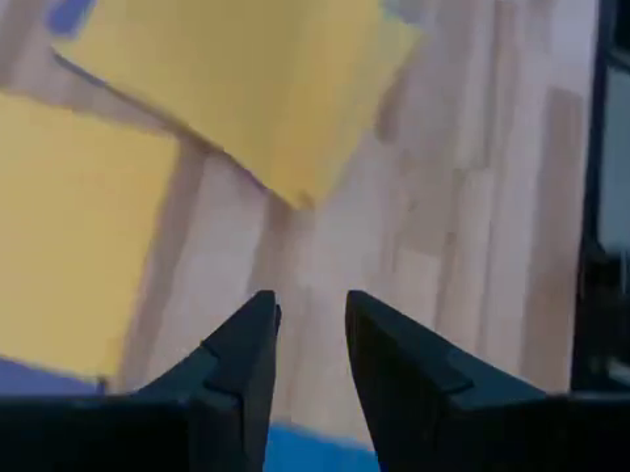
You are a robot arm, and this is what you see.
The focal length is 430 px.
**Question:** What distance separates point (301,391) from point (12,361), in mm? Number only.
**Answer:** 251

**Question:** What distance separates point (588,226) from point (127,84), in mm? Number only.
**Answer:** 494

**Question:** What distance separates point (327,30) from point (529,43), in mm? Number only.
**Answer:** 235

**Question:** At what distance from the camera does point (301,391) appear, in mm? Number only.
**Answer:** 381

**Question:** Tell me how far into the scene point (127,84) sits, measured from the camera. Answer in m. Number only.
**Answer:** 0.410

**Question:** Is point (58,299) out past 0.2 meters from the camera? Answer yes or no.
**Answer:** yes

